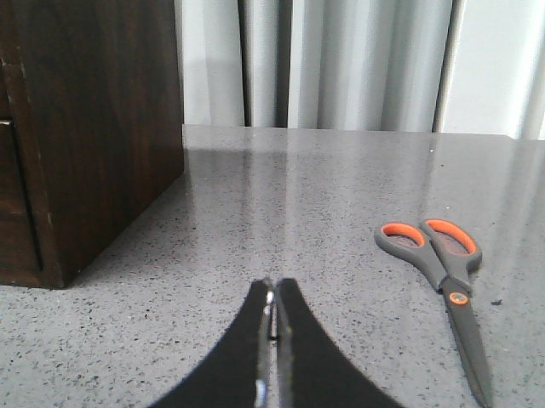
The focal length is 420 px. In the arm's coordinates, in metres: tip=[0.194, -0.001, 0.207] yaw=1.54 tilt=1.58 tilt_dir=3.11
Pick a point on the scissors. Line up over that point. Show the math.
Scissors: at (438, 263)
Where the gripper would land: below the image
Gap right in the image ≈ 0.117 m
Gap up in the image ≈ 0.168 m
Image right, in the arm's axes = (cos(yaw), sin(yaw)) = (cos(1.54), sin(1.54)) = (0.031, 1.000)
Image up, in the arm's axes = (-sin(yaw), cos(yaw)) = (-1.000, 0.031)
Move = gap right × image right + gap up × image up = 0.117 × (0.031, 1.000) + 0.168 × (-1.000, 0.031) = (-0.164, 0.122) m
Goal = tip + move = (0.194, -0.001) + (-0.164, 0.122) = (0.030, 0.121) m
Distance to move = √((-0.164)² + 0.122²) = 0.204 m
Lined up to begin with (within 0.02 m)? 0.204 ≥ 0.02, so no
